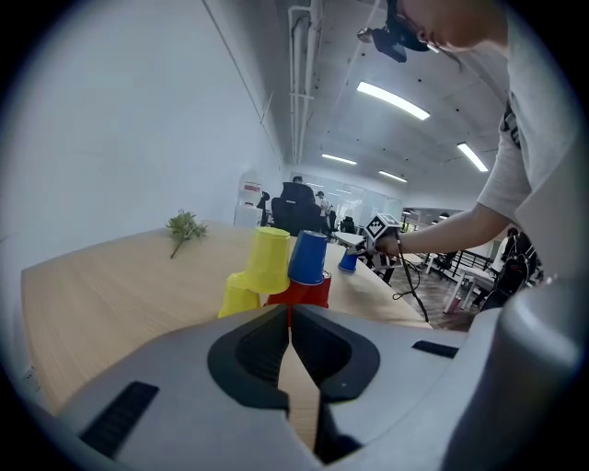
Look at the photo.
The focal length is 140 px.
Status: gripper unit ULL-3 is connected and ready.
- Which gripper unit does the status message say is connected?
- Unit ULL-3
- Can you tell how far the yellow cup at x=269, y=260 is from the camera?
- ~0.16 m
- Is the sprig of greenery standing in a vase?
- No, the sprig is lying directly on the table.
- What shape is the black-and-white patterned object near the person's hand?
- Roughly a cube
- Say the depth of the spot at pixel x=363, y=183.
- ~4.78 m
- How far does the spot at pixel x=363, y=190 lie from the point of view of this shot?
- ~4.87 m
- the depth at the spot at pixel x=326, y=149?
- ~4.49 m
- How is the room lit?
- The room is brightly lit by long white light fixtures on the ceiling.
